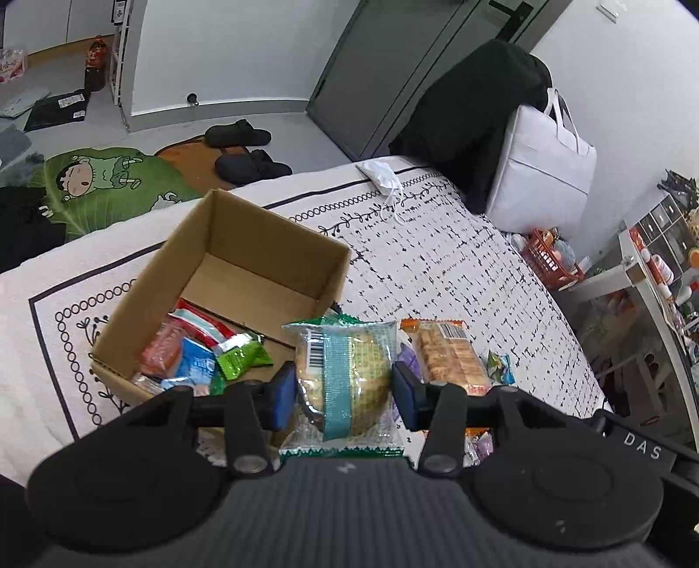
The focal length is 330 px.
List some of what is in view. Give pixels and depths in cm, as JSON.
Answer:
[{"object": "bun", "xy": [343, 376], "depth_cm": 13.2}, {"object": "box", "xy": [219, 262], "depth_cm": 34.2}]

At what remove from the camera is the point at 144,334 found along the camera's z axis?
0.787 ft

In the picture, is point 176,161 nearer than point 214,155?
Yes

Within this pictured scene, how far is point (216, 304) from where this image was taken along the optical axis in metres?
0.31

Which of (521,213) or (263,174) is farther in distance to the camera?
(263,174)

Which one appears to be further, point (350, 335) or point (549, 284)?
point (549, 284)

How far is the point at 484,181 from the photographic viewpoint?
0.58 metres

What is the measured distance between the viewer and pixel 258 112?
1295mm

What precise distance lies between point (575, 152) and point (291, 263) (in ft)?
2.34

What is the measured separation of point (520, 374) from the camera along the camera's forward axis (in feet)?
1.43

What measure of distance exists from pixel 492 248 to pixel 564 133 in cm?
35.0

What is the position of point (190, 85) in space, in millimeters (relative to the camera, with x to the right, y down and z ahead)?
(-595, -791, 963)

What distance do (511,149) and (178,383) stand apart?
0.66 metres

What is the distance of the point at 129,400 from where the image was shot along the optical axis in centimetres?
19.1

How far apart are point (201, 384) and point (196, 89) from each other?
4.079ft

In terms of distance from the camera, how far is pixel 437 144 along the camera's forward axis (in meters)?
0.58

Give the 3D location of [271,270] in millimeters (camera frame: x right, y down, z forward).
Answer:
(-79, -22, 342)

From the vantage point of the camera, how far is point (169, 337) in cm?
25.1
